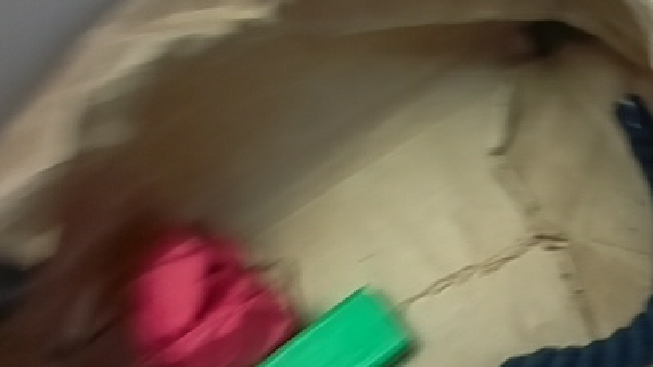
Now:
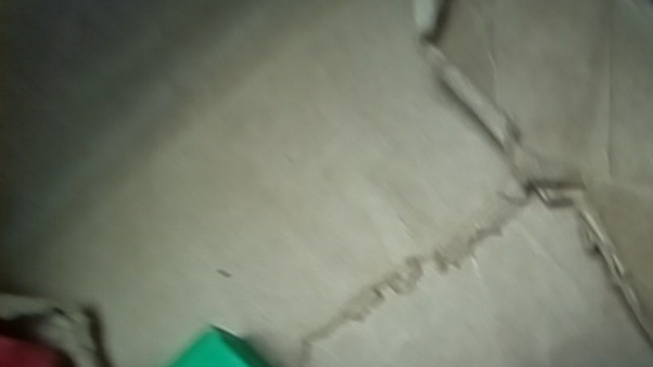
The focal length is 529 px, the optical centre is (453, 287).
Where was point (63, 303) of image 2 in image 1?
[275, 259]
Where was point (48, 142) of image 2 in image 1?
[275, 168]
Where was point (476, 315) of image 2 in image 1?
[499, 300]
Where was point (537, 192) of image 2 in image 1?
[542, 240]
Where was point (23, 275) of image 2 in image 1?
[250, 239]
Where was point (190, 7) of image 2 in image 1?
[366, 104]
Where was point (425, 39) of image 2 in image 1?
[495, 152]
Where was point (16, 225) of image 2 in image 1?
[249, 211]
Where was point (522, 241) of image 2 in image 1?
[530, 265]
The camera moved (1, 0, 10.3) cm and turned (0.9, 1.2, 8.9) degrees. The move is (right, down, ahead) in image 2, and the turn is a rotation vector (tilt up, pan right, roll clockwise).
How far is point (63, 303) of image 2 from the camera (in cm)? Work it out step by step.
In image 1: (275, 259)
Lens distortion: too large to triangulate
Estimated depth ≈ 11.7 cm
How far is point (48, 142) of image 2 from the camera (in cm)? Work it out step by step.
In image 1: (275, 168)
Lens distortion: too large to triangulate
Estimated depth ≈ 12.0 cm
